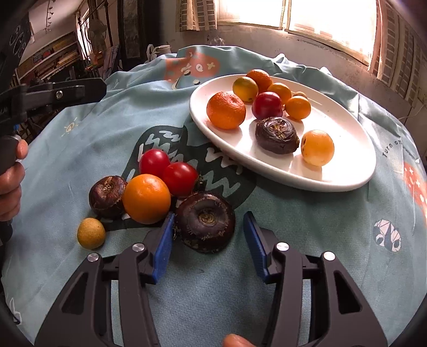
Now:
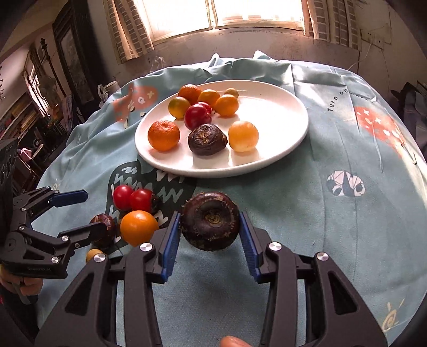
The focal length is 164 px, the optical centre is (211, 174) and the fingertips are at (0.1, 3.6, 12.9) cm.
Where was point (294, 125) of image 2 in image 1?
[361, 158]
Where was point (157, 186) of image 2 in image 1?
[204, 168]
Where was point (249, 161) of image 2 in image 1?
[318, 179]
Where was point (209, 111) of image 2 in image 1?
[281, 106]
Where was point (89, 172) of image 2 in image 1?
[117, 122]
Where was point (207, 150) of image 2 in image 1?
[279, 146]
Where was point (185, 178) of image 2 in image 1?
[244, 170]
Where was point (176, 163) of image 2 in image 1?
[237, 148]
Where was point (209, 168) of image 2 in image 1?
[279, 168]
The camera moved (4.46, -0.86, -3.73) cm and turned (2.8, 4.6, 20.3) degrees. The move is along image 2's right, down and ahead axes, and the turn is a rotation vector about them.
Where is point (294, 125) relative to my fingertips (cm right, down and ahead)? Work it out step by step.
Same point in image 1: (361, 158)
Lens distortion: too large to triangulate
Depth by eye ~ 19.5 cm
Right of the camera ~ 11.2 cm
Down from the camera ~ -6.6 cm
From the fingertips = (right, down, depth) - fingertips = (11.2, -6.6, 19.5) - (0.1, 3.6, 12.9) = (11.1, -10.2, 6.6) cm
Would closing now pinch that exact spot? no
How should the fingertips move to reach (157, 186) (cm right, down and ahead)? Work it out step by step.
Same point in image 1: (204, 168)
Lens distortion: small
Corrected for the turn = (204, 168) rotated by (-2.8, -4.6, -20.3) degrees = (191, 181)
Parallax in x = 191 - 157 = 34 px
Pixels from centre = 191 - 211 = -20 px
Depth = (focal length * move right - pixels from centre * move ahead) / parallax = (164 * 4.46 - (-20) * (-3.73)) / 34 = (731.44 - 74.6) / 34 = 656.84 / 34 = 19.3 cm
Right of the camera ~ -6.6 cm
Down from the camera ~ 1.5 cm
From the fingertips = (right, down, depth) - fingertips = (-6.6, 1.5, 19.3) - (0.1, 3.6, 12.9) = (-6.7, -2.1, 6.4) cm
Would closing now pinch that exact spot? no
